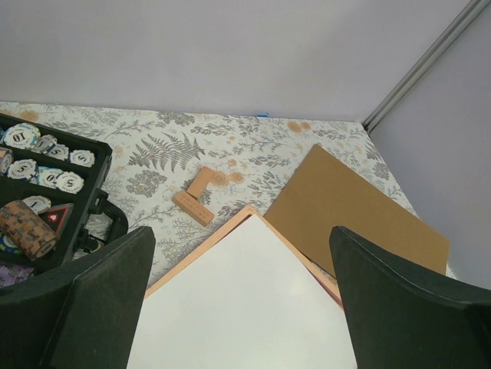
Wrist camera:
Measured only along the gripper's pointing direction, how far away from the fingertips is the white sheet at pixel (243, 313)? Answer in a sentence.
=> The gripper's remaining advance to be level with the white sheet at pixel (243, 313) is 10.0 cm.
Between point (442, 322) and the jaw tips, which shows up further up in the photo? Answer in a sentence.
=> In the photo, the jaw tips appear further up.
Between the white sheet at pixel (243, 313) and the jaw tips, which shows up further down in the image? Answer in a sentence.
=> In the image, the white sheet at pixel (243, 313) appears further down.
